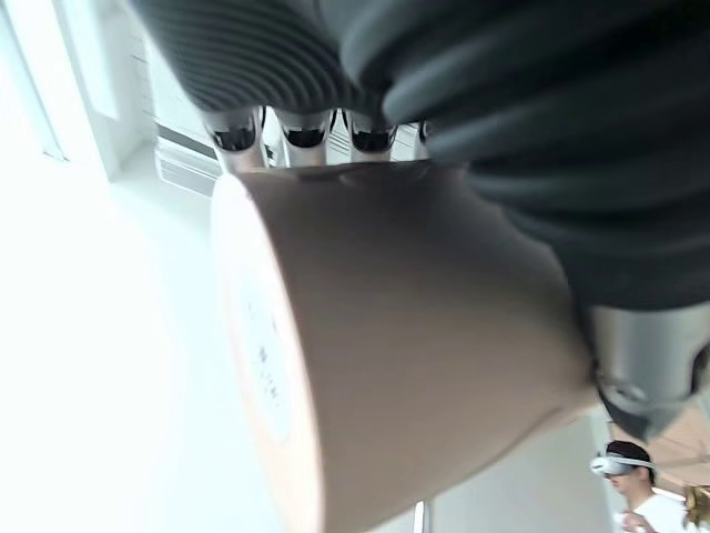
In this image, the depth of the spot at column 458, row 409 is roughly 3.1 inches.
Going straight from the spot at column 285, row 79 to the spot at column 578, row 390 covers 4.2 inches.
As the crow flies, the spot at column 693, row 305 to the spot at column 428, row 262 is 2.0 inches.
